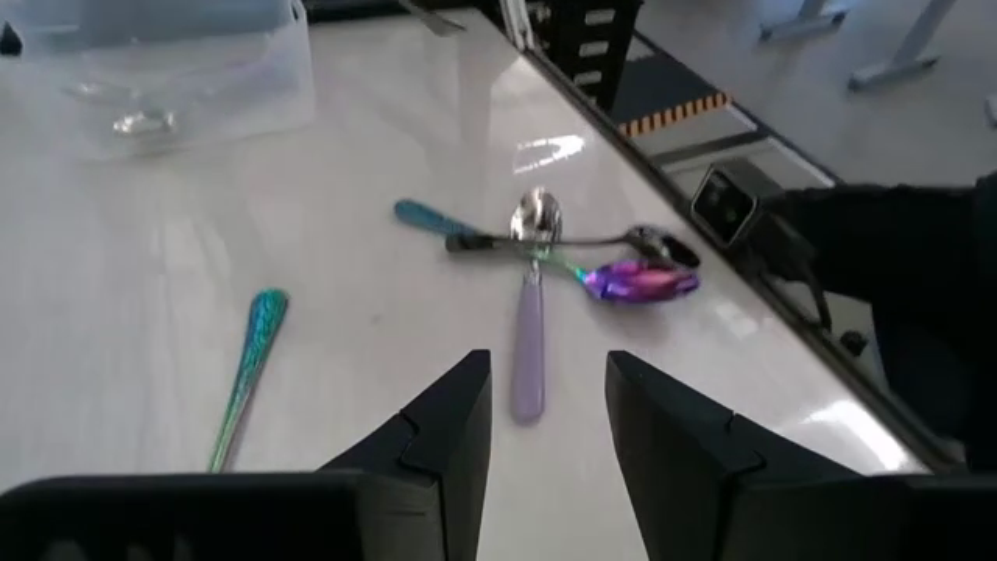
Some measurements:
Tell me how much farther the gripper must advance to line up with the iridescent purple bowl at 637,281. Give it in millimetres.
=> 194
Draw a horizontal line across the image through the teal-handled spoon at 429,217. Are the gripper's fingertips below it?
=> yes
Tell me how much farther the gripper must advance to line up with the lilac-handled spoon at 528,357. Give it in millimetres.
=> 162
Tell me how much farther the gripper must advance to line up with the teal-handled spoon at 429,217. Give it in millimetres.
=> 263
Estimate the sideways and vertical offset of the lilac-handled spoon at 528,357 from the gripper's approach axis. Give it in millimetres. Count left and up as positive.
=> [-4, -83]
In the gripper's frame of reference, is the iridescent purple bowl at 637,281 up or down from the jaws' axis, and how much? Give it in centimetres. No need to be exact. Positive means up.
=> -5
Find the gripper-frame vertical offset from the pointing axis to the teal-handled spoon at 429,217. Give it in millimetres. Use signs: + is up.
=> -23
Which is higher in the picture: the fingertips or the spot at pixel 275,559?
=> the fingertips
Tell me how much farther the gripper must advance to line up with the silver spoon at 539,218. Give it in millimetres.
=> 250
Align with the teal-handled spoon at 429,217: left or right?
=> left
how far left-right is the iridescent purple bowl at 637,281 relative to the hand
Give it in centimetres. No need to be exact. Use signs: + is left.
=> -7
